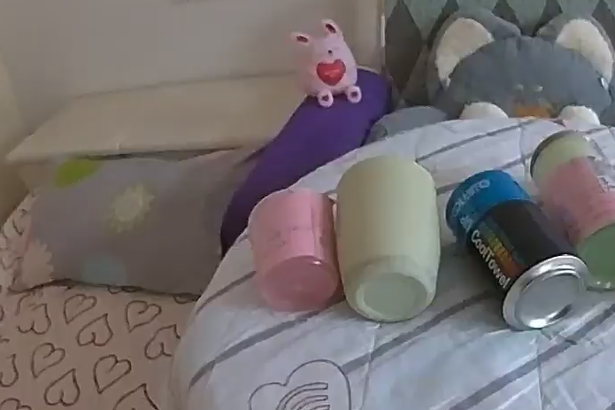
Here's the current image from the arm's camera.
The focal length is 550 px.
<question>If someone named the wrong side of the pale green cup seen at x=390, y=239 for the pink cup seen at x=290, y=248 from the camera's view, which side would a correction say: right or left?</question>
<answer>Left.</answer>
<question>Which half of the picture (left or right) would you mask so that the part of the grey cat cushion seen at x=527, y=78 disappears?</question>
<answer>Right.</answer>
<question>A guess about which side of the pink cup seen at x=290, y=248 the pale green cup seen at x=390, y=239 is on turned out correct. Which side was guessed, left or right?</question>
<answer>Right.</answer>
